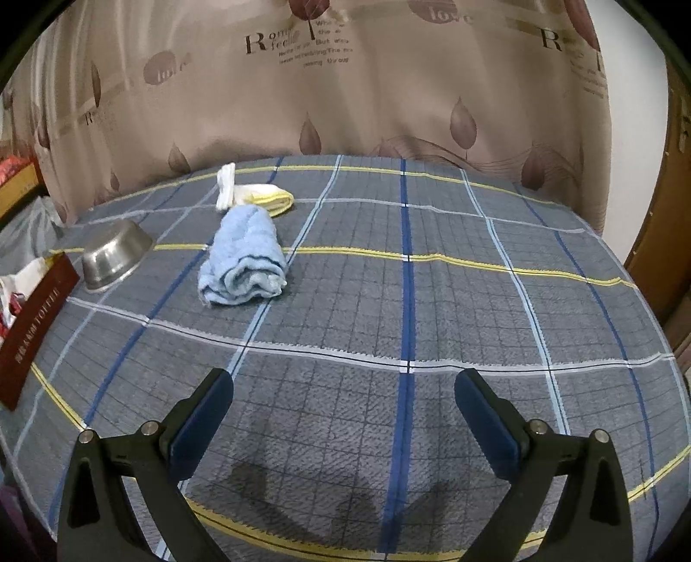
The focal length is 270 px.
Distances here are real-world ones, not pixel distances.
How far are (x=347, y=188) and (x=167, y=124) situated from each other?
40.9 centimetres

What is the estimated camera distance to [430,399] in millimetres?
131

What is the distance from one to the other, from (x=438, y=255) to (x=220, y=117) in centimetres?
44.9

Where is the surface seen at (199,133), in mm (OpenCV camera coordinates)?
(-277, -307, 389)

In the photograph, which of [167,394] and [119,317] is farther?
[119,317]

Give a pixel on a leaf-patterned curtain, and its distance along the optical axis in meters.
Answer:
[346, 87], 0.320 meters

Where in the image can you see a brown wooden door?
[665,242]

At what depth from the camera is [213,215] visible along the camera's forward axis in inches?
12.40

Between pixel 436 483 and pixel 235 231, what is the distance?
9.03 inches

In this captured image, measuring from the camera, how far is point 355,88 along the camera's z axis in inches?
12.72

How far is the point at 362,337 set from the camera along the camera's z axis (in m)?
0.166

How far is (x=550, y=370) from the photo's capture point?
134 mm

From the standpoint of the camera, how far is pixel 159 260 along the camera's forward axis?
0.247 meters

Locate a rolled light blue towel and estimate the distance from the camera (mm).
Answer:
(244,260), 181 mm

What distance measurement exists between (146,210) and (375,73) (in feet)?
1.493

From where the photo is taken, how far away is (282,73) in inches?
12.52

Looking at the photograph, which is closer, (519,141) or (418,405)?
(418,405)

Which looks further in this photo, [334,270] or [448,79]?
[448,79]

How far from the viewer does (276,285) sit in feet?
0.618

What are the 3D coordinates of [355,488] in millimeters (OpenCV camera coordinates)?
(5, 88, 97)

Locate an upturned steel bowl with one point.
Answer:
[115,255]
